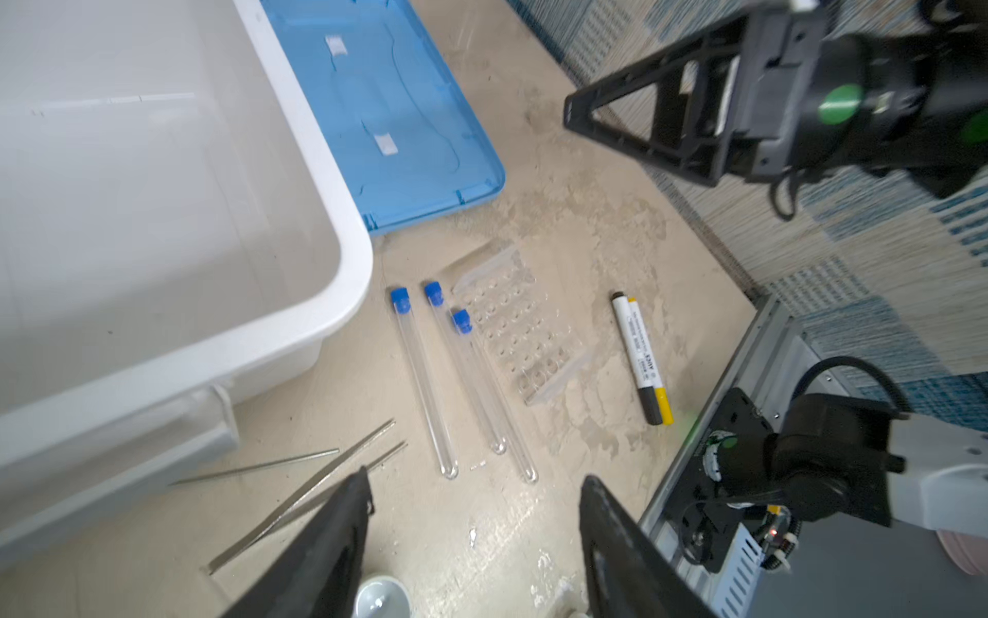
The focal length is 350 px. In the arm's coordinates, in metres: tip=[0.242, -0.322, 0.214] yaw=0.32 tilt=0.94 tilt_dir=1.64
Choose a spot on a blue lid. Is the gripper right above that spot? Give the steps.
Blue lid: at (399, 294)
Spot straight below the gripper: (384, 480)
Error right in the image ~ -0.002 m
Error up in the image ~ 0.145 m
Image right, in the arm's axes = (cos(yaw), sin(yaw)) = (cos(0.32), sin(0.32)) = (0.949, 0.315)
Image up, in the arm's axes = (-sin(yaw), cos(yaw)) = (-0.315, 0.949)
Move = error right * image right + error up * image up = -0.002 * (0.949, 0.315) + 0.145 * (-0.315, 0.949) = (-0.048, 0.137) m
Target = tip + move = (0.242, -0.322) + (-0.048, 0.137) = (0.194, -0.185) m
Distance to move = sqrt((-0.048)**2 + 0.137**2) = 0.145 m
Lined up (within 0.02 m)? 0.145 >= 0.02, so no
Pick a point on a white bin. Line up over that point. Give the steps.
White bin: at (187, 243)
Spot straight below the gripper: (384, 480)
Error right in the image ~ -0.175 m
Error up in the image ~ 0.163 m
Image right, in the arm's axes = (cos(yaw), sin(yaw)) = (cos(0.32), sin(0.32)) = (0.949, 0.315)
Image up, in the arm's axes = (-sin(yaw), cos(yaw)) = (-0.315, 0.949)
Move = error right * image right + error up * image up = -0.175 * (0.949, 0.315) + 0.163 * (-0.315, 0.949) = (-0.217, 0.100) m
Target = tip + move = (0.242, -0.322) + (-0.217, 0.100) = (0.025, -0.222) m
Distance to move = sqrt((-0.217)**2 + 0.100**2) = 0.239 m
Lined up already (within 0.02 m)? 0.239 >= 0.02, so no
